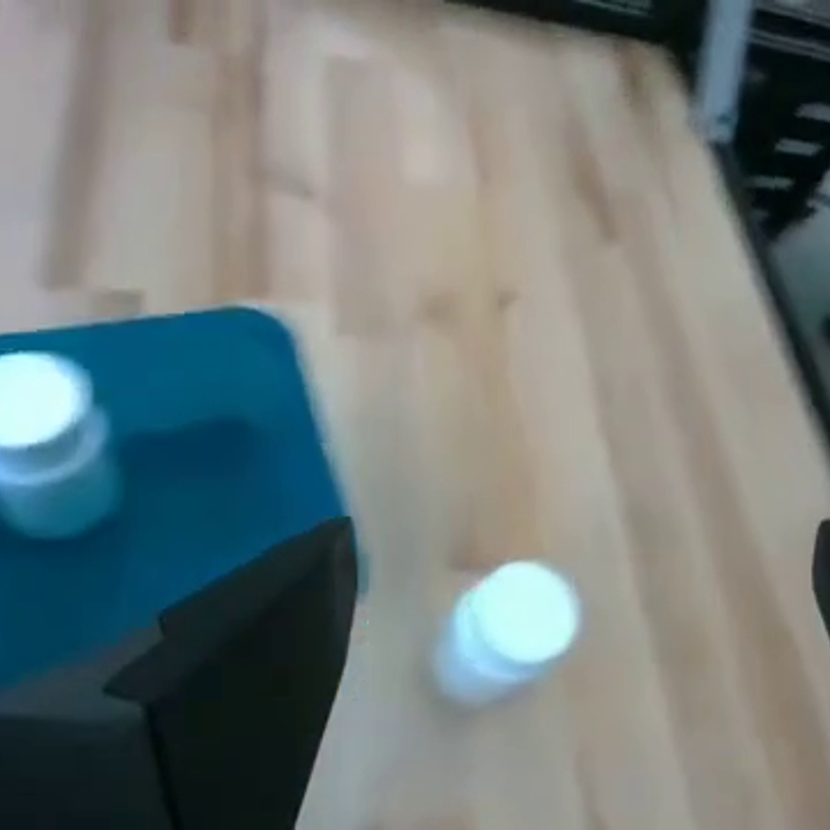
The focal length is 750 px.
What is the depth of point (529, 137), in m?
0.498
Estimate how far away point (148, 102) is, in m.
0.409
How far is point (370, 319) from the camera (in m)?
0.385
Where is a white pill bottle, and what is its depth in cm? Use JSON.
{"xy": [512, 623], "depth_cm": 25.5}
